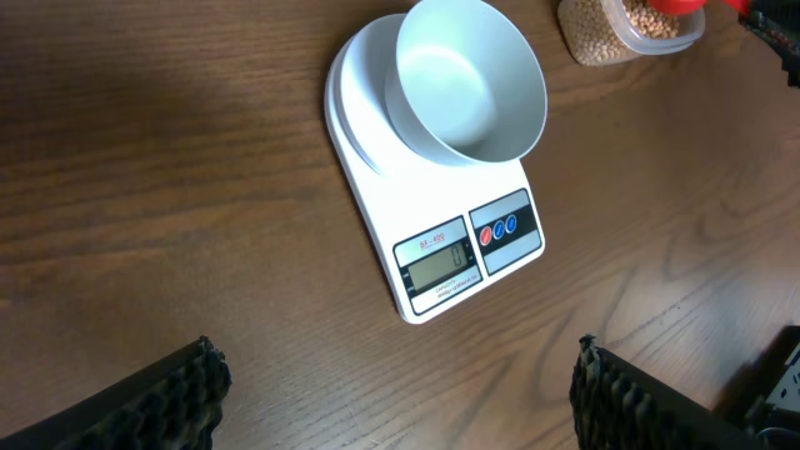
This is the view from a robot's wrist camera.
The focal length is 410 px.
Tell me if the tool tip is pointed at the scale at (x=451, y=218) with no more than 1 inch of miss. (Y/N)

N.

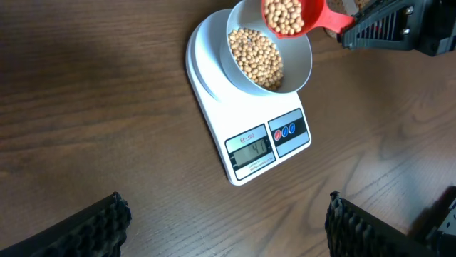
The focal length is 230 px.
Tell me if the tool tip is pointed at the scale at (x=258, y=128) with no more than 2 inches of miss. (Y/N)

N.

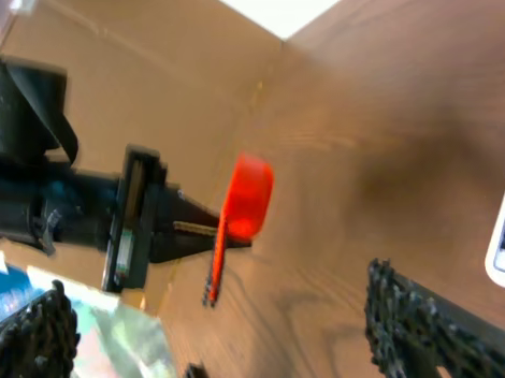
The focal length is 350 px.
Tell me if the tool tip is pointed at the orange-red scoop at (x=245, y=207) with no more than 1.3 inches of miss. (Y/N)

N.

